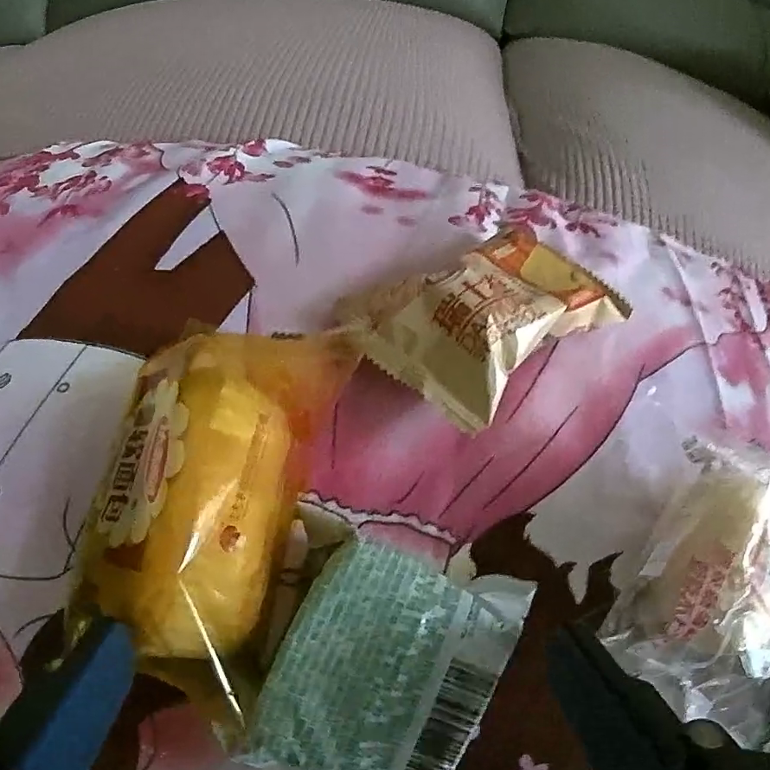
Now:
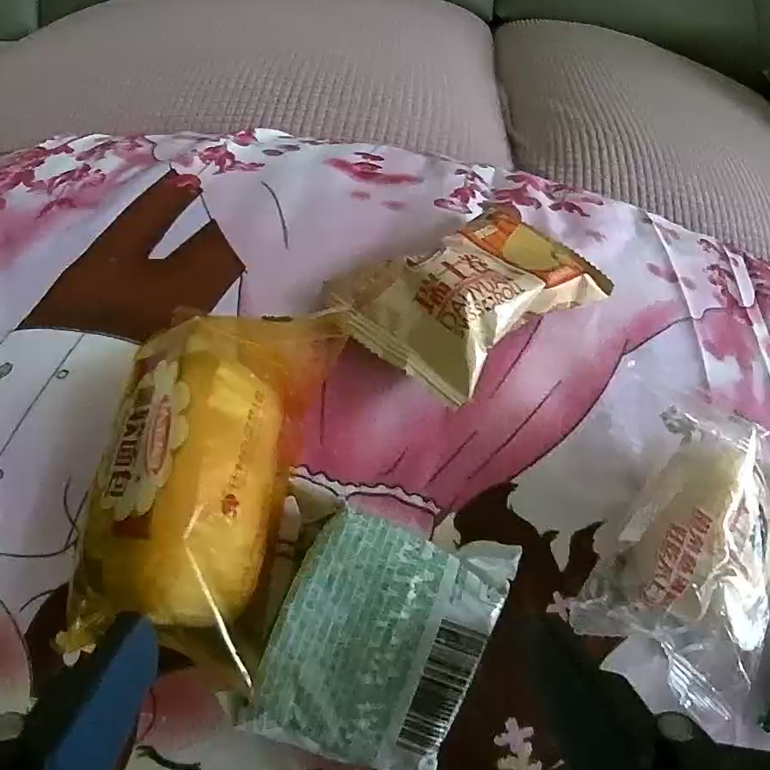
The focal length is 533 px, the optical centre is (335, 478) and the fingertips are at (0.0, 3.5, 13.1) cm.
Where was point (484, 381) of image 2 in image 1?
[502, 406]
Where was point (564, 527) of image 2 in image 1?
[581, 558]
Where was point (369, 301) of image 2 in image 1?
[385, 320]
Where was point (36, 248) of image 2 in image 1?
[38, 255]
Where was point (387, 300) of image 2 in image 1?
[403, 320]
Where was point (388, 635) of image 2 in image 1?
[395, 672]
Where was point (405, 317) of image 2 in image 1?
[422, 337]
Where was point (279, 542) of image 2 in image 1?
[284, 570]
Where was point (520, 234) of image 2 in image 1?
[538, 255]
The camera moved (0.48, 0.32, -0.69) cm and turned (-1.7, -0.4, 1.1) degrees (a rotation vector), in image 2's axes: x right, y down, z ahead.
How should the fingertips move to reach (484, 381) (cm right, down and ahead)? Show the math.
Same point in image 1: (502, 406)
Lens distortion: small
Corrected for the turn = (502, 406) rotated by (1.7, 0.4, -1.1) degrees = (505, 386)
Disparity in x = 505 - 484 = 21 px
Pixels from centre = 505 - 335 = 170 px
Depth = (focal length * move right - pixels from centre * move ahead) / disparity = (533 * 0.48 - 170 * (-0.69)) / 21 = (255.84 - (-117.3)) / 21 = 373.14 / 21 = 17.8 cm
Right of the camera ~ 5.2 cm
Down from the camera ~ -3.3 cm
Offset = (right, down, depth) - fingertips = (5.2, -3.3, 17.8) - (0.0, 3.5, 13.1) = (5.2, -6.8, 4.7) cm
Would closing now pinch that exact spot? no
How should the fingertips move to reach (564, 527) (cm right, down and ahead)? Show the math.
Same point in image 1: (581, 558)
Lens distortion: too large to triangulate
Depth ~ 15.9 cm
Right of the camera ~ 7.3 cm
Down from the camera ~ 1.6 cm
Offset = (right, down, depth) - fingertips = (7.3, 1.6, 15.9) - (0.0, 3.5, 13.1) = (7.3, -1.9, 2.8) cm
Would closing now pinch that exact spot? no
